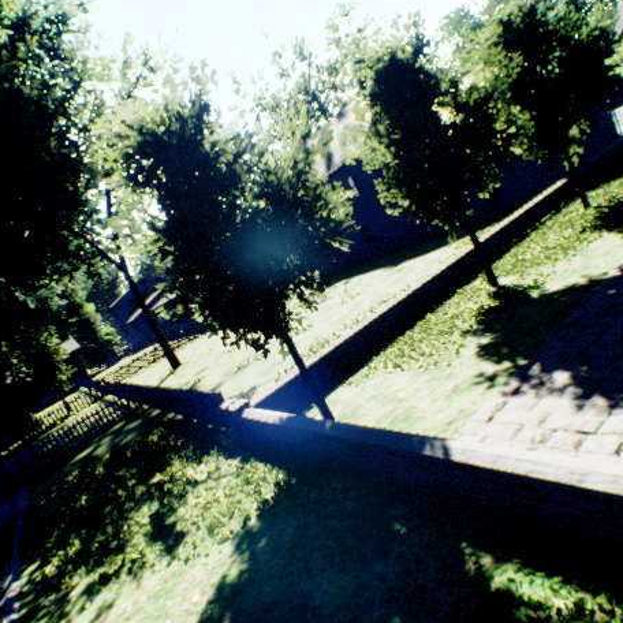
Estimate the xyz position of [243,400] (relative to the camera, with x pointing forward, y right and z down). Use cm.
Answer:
(1059, -169, 220)

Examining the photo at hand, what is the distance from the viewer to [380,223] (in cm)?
3171

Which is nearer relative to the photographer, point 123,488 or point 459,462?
point 459,462

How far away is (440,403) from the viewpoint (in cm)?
829

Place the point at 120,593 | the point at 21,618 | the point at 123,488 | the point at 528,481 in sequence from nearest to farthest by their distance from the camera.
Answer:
1. the point at 528,481
2. the point at 120,593
3. the point at 21,618
4. the point at 123,488

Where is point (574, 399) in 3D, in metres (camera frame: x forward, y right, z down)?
(6.67, 3.78, 1.28)

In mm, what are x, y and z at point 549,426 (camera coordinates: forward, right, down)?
(6332, 3266, 1603)

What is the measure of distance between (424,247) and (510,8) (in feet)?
41.4

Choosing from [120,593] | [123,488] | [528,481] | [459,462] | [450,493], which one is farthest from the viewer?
[123,488]

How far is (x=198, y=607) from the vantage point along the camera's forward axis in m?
5.93

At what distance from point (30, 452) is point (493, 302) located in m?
18.9

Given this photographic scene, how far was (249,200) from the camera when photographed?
7.51m

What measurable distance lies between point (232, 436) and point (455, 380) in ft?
19.1

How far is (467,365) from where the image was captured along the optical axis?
30.4ft

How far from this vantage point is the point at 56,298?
202ft

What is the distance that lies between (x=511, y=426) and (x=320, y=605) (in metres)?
3.70

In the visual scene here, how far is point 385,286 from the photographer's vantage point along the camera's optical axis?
69.2ft

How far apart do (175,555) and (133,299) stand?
7230 centimetres

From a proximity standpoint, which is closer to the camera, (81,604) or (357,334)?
(81,604)

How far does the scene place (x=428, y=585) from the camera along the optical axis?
475cm

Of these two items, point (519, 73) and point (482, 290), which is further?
point (519, 73)

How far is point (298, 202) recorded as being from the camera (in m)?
8.86

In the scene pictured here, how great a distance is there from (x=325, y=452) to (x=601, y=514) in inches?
175
